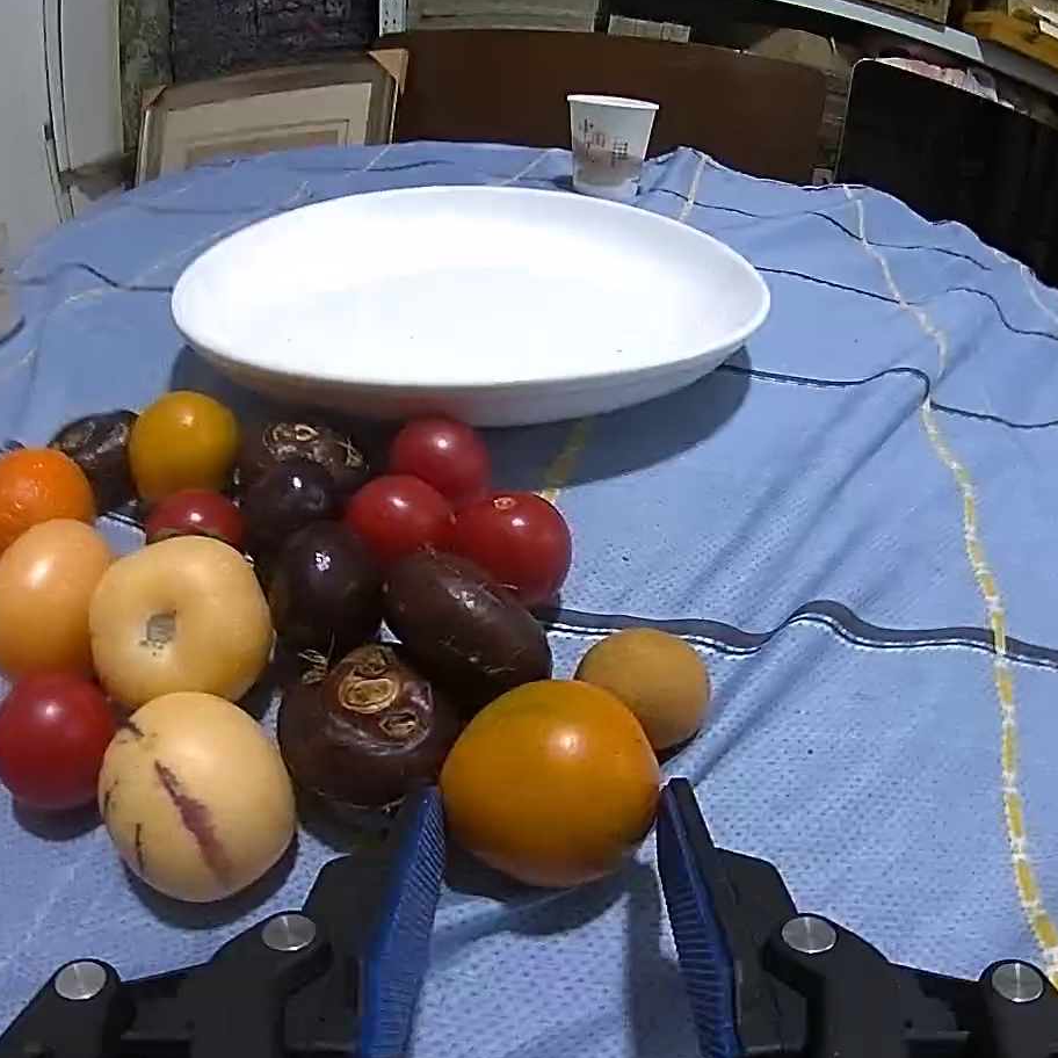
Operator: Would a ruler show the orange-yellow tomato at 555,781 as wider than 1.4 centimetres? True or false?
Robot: true
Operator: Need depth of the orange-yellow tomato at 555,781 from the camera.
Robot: 112 millimetres
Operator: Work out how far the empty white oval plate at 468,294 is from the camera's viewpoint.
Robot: 310 millimetres
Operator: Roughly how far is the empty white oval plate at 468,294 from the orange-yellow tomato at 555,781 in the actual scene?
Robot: 269 millimetres
